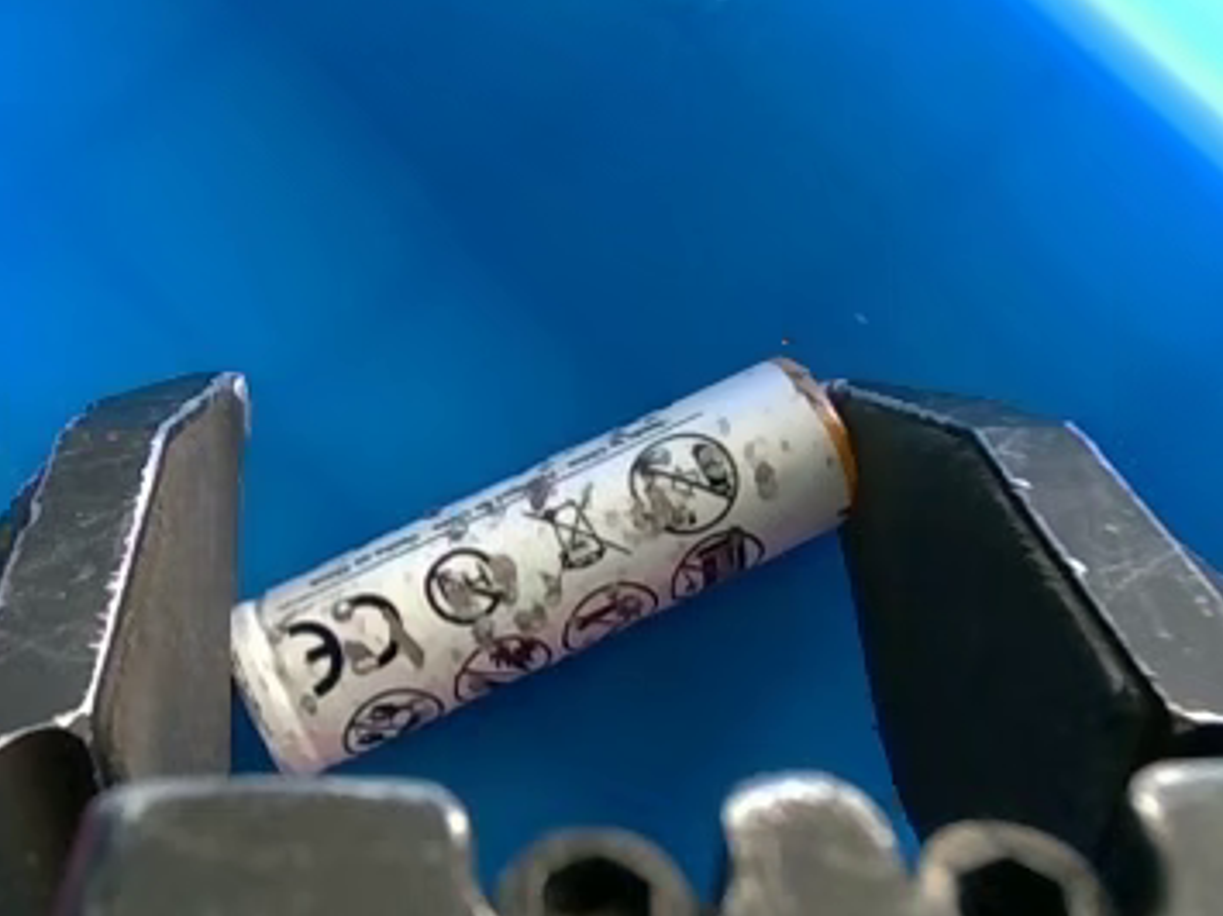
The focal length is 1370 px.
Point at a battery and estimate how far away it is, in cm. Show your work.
Location: (539, 559)
Edges: (250, 703), (838, 424)
Size in pixels = √((838 − 250)² + (703 − 424)²) = 651 px
True size ≈ 5.0 cm
Depth = focal length × true size / size in pixels = 1370 × 5.0 / 651 = 10.5 cm
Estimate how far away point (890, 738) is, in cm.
10.2
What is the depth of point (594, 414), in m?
0.111
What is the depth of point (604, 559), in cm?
10.1
